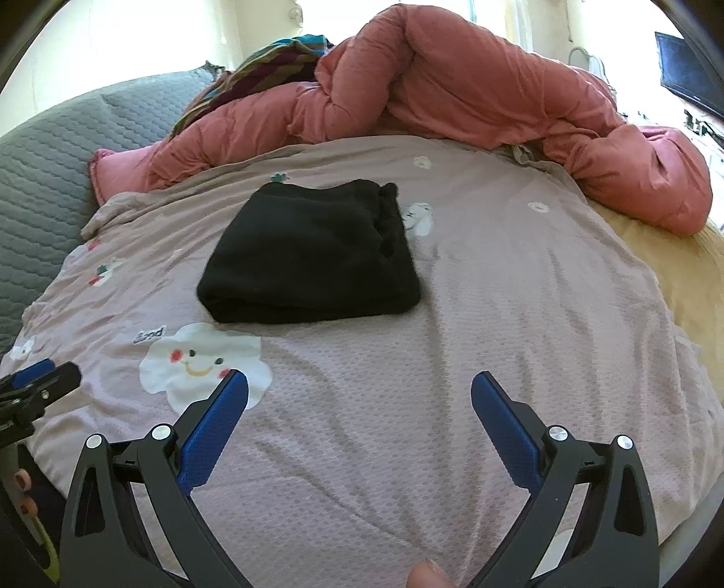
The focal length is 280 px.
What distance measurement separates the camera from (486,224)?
1.041 ft

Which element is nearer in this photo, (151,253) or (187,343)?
(187,343)

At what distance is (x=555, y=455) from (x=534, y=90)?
1.778 ft

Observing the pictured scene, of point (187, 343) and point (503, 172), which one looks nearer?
point (187, 343)

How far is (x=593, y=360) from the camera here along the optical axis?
15.6 cm

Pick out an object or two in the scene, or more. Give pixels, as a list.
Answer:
- yellow underlay (678, 272)

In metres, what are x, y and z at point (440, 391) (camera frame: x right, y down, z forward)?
(0.053, 0.062, 0.169)

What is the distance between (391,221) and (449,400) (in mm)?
188

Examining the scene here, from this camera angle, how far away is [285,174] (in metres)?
0.52

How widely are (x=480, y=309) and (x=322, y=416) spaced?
0.493 feet

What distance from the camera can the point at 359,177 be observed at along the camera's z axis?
45.9 centimetres

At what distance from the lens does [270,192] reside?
347mm

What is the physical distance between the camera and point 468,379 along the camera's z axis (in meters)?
0.17

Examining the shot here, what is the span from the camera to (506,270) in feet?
0.82

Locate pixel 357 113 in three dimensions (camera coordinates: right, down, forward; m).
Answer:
(-0.006, -0.394, 0.502)

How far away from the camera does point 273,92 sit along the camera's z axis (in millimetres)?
530

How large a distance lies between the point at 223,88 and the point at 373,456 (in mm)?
880

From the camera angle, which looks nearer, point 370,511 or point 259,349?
point 370,511
